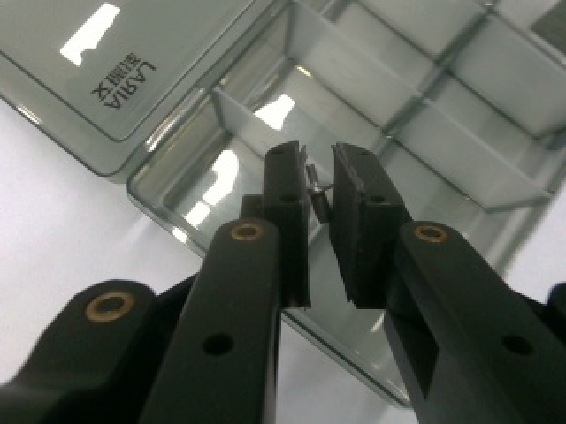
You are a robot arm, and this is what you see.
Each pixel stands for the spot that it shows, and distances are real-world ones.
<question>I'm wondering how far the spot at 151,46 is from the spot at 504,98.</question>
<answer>0.169 m</answer>
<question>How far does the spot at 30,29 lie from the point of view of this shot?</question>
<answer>0.169 m</answer>
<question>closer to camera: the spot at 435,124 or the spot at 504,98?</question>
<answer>The spot at 435,124</answer>
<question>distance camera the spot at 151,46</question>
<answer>0.166 m</answer>
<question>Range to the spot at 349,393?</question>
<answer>0.170 m</answer>
